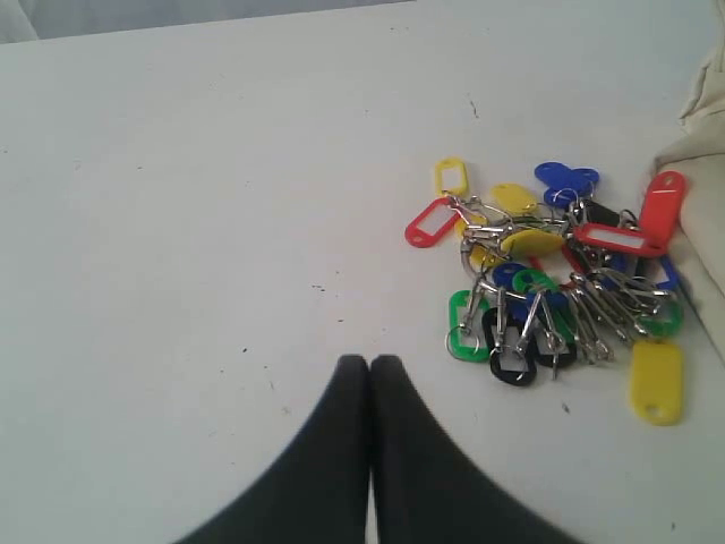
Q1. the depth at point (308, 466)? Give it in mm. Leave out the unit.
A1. 76

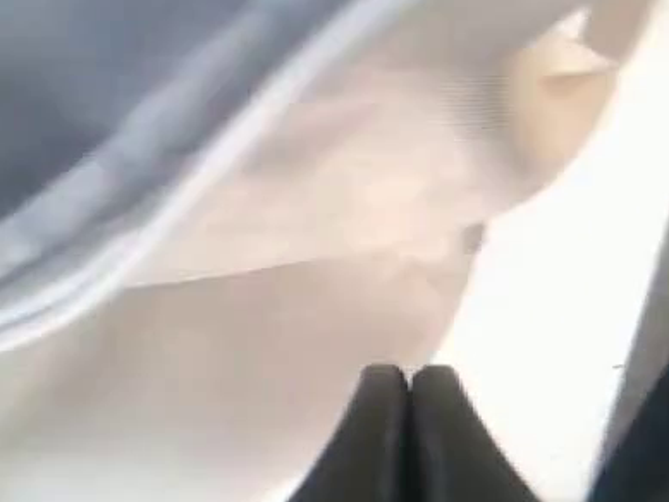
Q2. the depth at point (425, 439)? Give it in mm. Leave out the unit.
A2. 95

